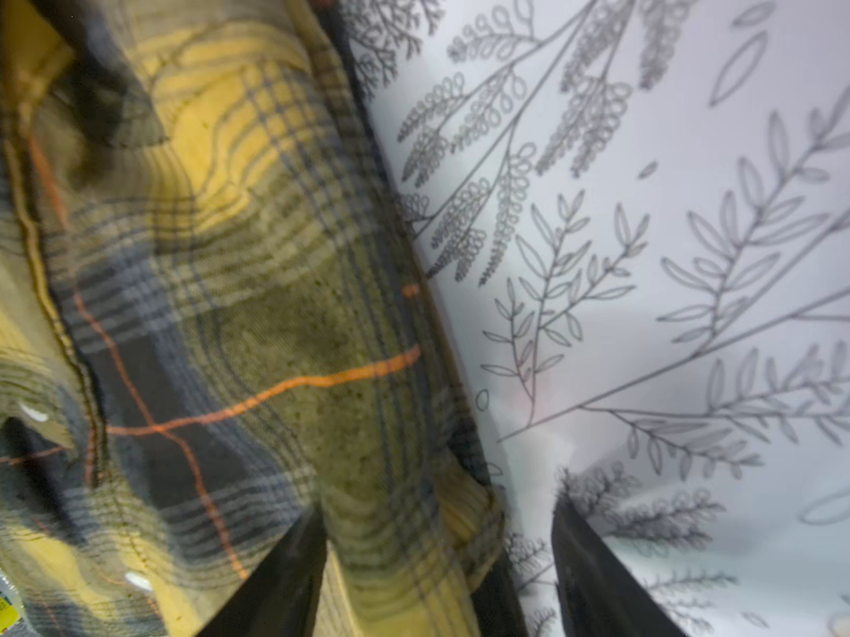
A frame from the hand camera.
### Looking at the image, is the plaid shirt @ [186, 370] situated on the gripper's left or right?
left

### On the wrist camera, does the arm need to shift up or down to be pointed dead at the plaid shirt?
up

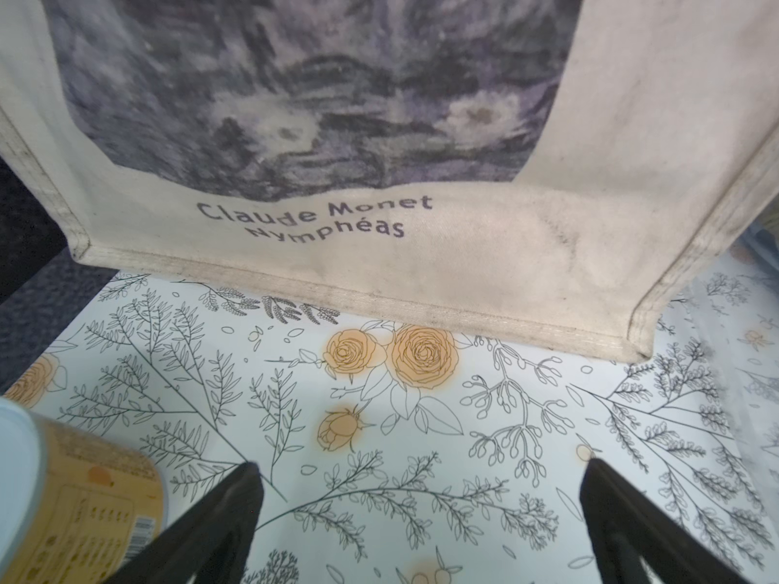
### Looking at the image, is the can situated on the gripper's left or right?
left

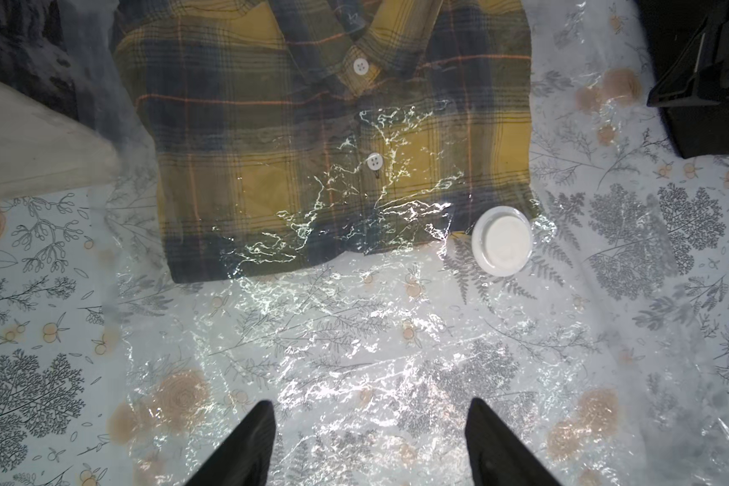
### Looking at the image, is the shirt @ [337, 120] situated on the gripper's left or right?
left

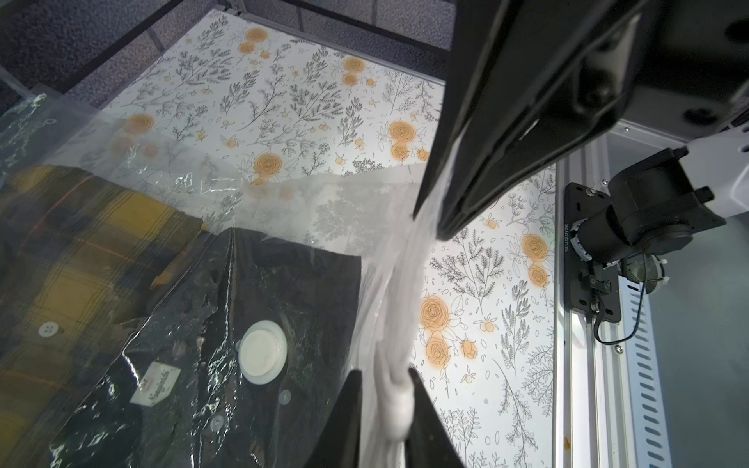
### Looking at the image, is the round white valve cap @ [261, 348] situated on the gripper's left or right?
left

